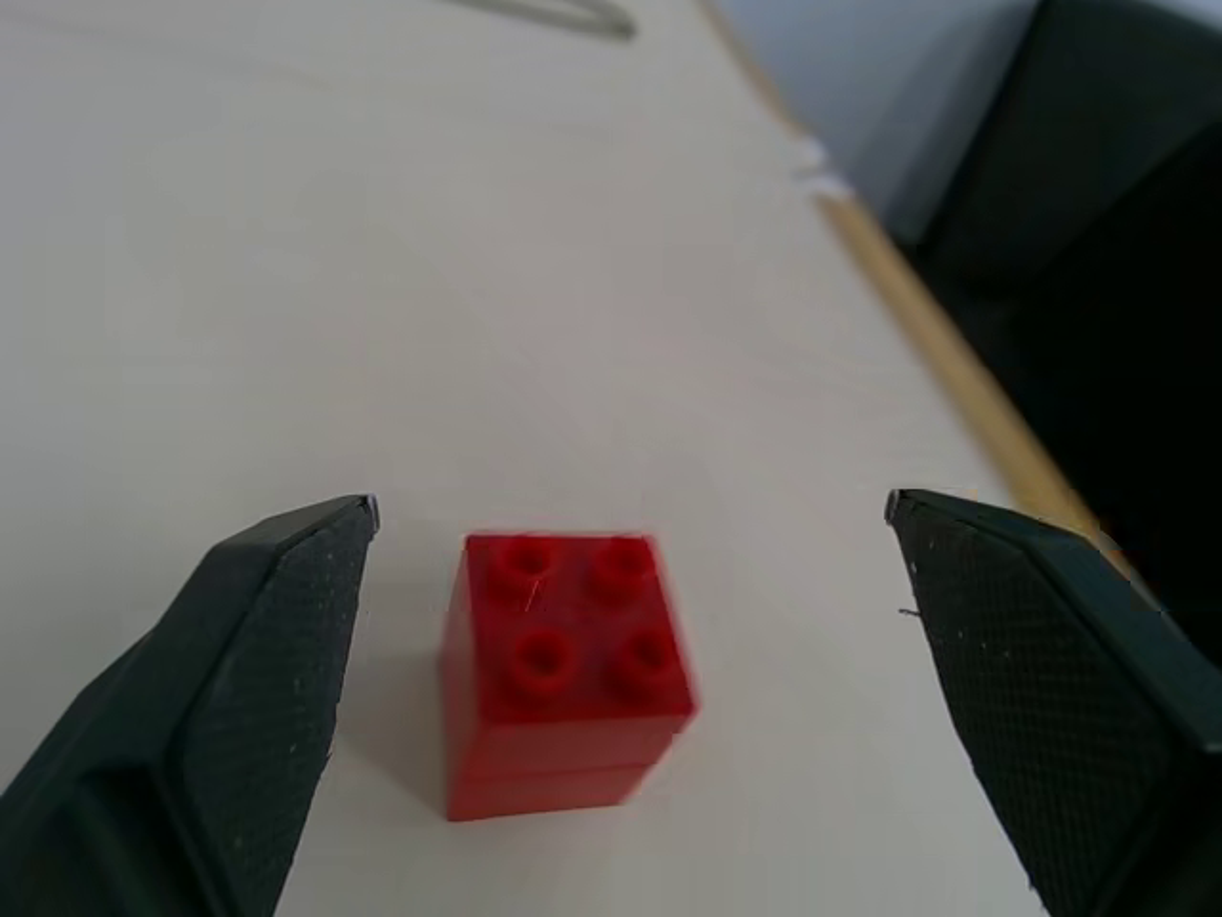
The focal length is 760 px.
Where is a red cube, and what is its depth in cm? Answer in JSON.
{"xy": [566, 686], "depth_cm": 11.0}
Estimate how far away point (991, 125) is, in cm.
82.1
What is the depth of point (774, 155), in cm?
40.0
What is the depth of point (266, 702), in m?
0.068
